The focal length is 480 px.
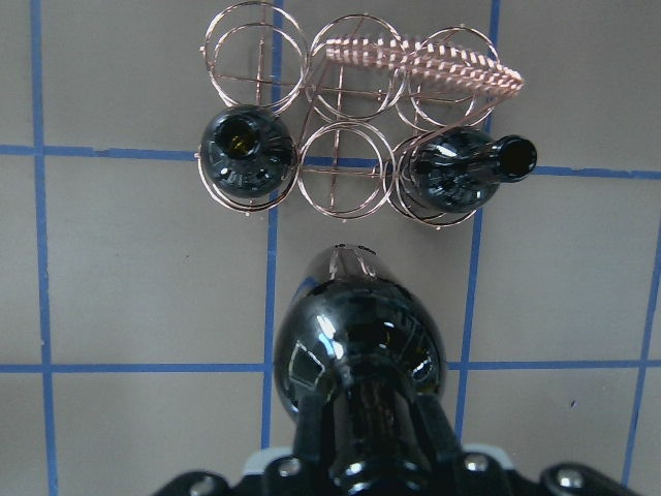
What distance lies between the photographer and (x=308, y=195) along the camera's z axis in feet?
1.69

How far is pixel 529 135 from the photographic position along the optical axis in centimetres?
55.1

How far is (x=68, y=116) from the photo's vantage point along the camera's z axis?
0.49 meters

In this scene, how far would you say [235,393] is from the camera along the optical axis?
0.56 metres

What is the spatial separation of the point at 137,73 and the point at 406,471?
19.71 inches

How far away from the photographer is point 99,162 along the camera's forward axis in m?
0.50

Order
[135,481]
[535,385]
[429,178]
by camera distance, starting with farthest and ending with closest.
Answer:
[535,385]
[135,481]
[429,178]

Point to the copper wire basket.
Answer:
(352, 195)

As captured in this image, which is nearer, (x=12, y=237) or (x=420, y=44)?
(x=420, y=44)

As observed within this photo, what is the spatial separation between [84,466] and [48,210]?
0.980 ft

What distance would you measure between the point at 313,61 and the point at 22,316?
0.42 meters

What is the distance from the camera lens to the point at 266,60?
1.664ft

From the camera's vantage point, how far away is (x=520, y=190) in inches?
22.04

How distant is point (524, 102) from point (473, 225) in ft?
0.49

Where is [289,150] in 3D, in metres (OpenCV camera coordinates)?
(-0.037, -0.074, 0.372)

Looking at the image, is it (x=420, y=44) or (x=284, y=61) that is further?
(x=284, y=61)

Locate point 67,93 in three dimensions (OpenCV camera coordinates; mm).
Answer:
(-278, -156, 491)

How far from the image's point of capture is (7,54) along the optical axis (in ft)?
1.57
